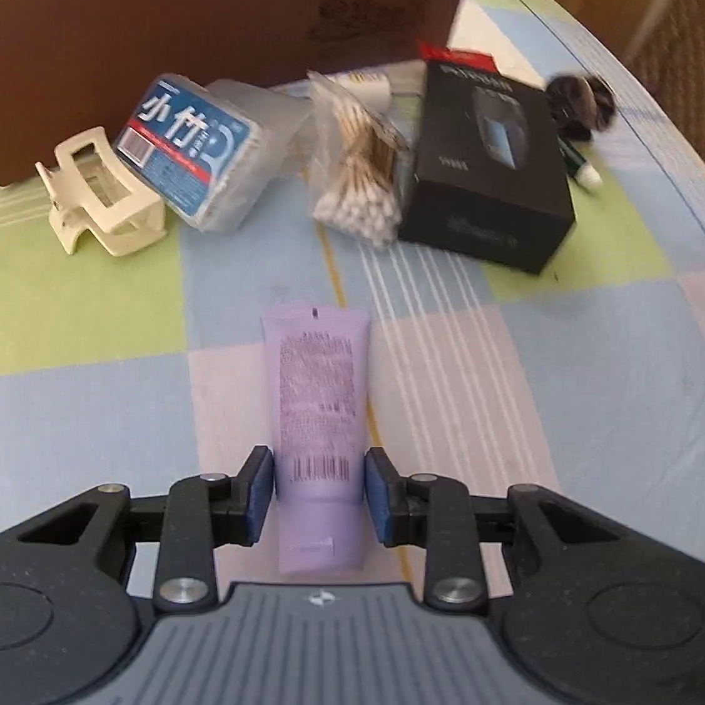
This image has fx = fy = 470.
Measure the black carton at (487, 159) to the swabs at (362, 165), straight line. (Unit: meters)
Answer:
0.060 m
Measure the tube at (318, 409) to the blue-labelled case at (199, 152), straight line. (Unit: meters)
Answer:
0.131 m
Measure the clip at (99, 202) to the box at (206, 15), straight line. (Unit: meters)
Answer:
0.121 m
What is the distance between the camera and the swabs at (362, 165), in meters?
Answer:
0.205 m
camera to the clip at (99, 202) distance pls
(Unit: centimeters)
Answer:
19.6 cm
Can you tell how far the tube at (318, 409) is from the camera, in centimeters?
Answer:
15.1 cm
